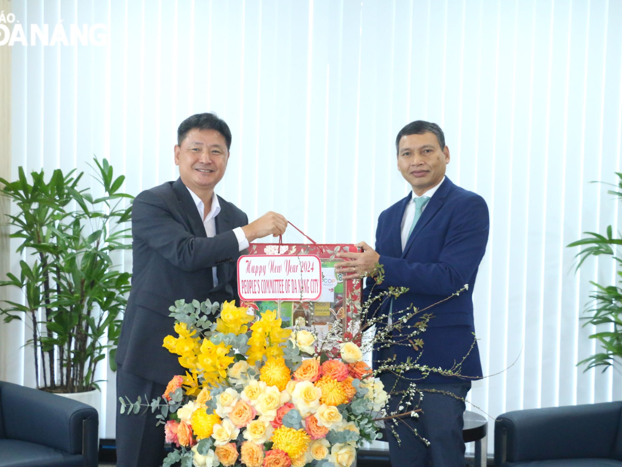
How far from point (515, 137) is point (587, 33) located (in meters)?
0.76

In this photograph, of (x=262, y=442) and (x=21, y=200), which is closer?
(x=262, y=442)

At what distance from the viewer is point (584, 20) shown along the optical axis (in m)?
3.60

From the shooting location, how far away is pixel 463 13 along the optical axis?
3.63m

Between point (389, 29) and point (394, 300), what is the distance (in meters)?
2.09

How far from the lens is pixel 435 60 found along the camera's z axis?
12.0ft

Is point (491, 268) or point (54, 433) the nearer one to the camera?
point (54, 433)

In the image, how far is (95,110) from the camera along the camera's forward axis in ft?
12.5

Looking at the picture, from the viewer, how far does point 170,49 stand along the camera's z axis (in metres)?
3.76

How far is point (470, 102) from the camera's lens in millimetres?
3638

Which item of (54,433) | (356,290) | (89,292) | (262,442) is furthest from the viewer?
(89,292)

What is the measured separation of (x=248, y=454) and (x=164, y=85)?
3.07 m

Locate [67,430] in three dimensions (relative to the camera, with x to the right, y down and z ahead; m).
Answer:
(-1.06, 0.85, 2.61)

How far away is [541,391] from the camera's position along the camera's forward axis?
3648 millimetres

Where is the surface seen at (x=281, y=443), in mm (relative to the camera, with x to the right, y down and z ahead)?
(-54, 389, 1106)

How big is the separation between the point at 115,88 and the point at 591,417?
3250 mm

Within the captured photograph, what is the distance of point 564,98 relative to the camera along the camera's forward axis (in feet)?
11.8

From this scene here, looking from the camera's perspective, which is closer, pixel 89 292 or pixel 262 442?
pixel 262 442

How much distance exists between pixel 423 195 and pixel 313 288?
1.00m

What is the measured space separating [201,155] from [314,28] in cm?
187

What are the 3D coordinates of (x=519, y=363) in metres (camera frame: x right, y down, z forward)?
(1.28, 0.80, 3.65)

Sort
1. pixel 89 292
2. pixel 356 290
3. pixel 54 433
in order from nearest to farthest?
pixel 356 290, pixel 54 433, pixel 89 292

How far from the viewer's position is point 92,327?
11.0 ft
